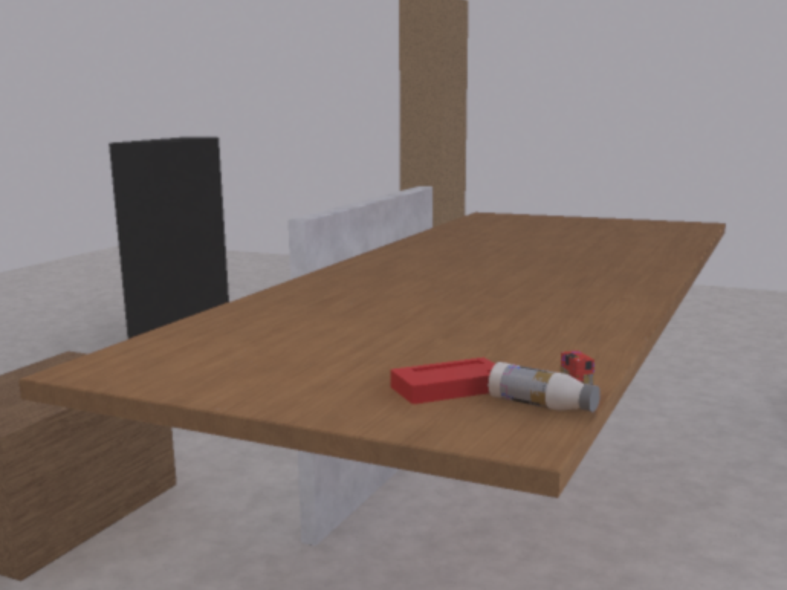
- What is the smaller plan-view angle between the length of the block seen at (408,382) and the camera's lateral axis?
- 22 deg.
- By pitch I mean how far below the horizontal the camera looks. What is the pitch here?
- 13 deg.
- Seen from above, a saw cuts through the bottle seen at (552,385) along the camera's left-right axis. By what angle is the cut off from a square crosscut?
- 55 deg.
